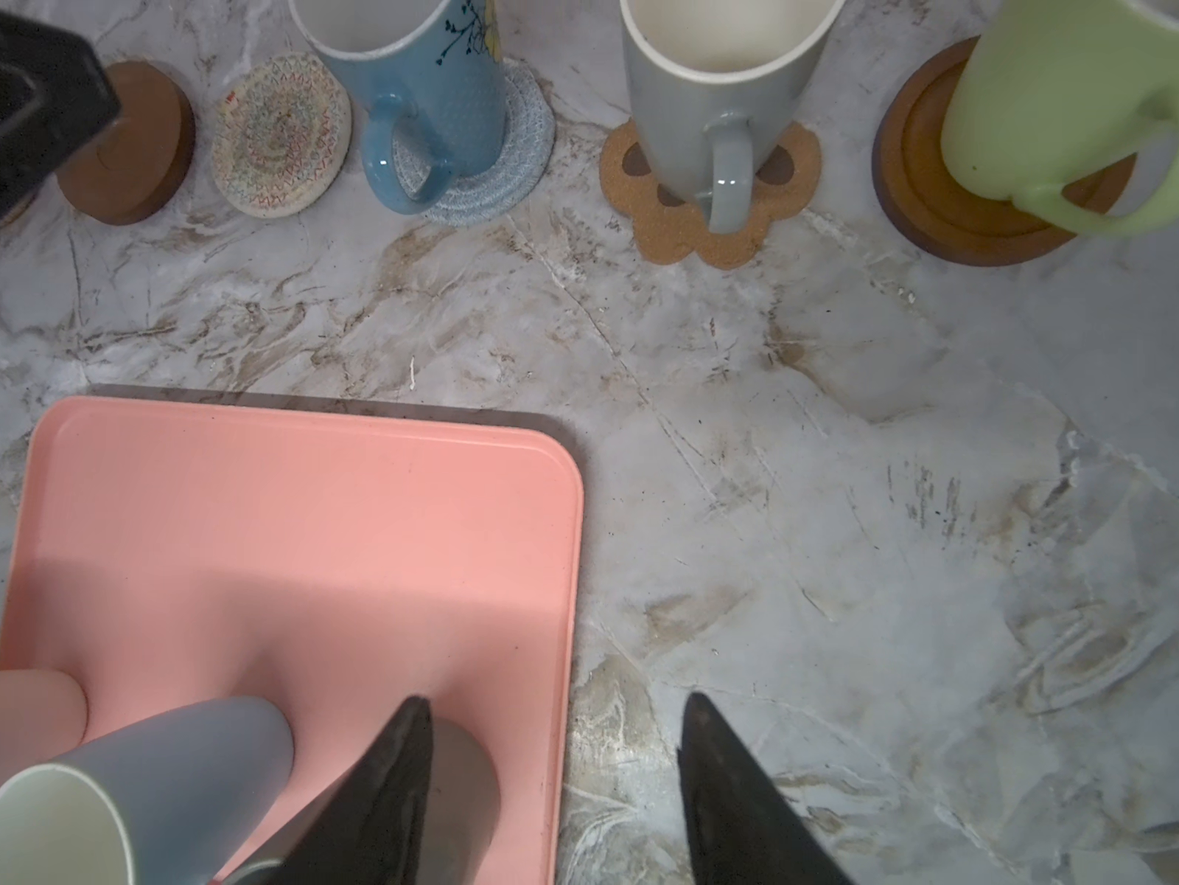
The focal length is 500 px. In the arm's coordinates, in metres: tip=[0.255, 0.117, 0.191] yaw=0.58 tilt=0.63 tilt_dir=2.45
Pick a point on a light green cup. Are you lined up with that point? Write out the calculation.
Light green cup: pixel (1079, 75)
Going straight down, the gripper lands at: (622, 584)
Error right in the image ≈ 0.167 m
Error up in the image ≈ 0.176 m
Image right, in the arm's axes = (cos(yaw), sin(yaw)) = (cos(0.58), sin(0.58)) = (0.836, 0.548)
Image up, in the arm's axes = (-sin(yaw), cos(yaw)) = (-0.548, 0.836)
Move = error right · image right + error up · image up = 0.167 · (0.836, 0.548) + 0.176 · (-0.548, 0.836) = (0.043, 0.239) m
Goal = tip + move = (0.255, 0.117) + (0.043, 0.239) = (0.298, 0.356) m
Distance to move = √(0.043² + 0.239²) = 0.243 m
Lined up (within 0.02 m)? 0.243 ≥ 0.02, so no
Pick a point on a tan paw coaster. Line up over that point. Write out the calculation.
Tan paw coaster: pixel (672, 231)
Going straight down, the gripper lands at: (622, 584)
Error right in the image ≈ 0.032 m
Error up in the image ≈ 0.181 m
Image right, in the arm's axes = (cos(yaw), sin(yaw)) = (cos(0.58), sin(0.58)) = (0.836, 0.548)
Image up, in the arm's axes = (-sin(yaw), cos(yaw)) = (-0.548, 0.836)
Move = error right · image right + error up · image up = 0.032 · (0.836, 0.548) + 0.181 · (-0.548, 0.836) = (-0.072, 0.169) m
Goal = tip + move = (0.255, 0.117) + (-0.072, 0.169) = (0.183, 0.286) m
Distance to move = √((-0.072)² + 0.169²) = 0.184 m
Lined up to begin with (within 0.02 m)? 0.184 ≥ 0.02, so no
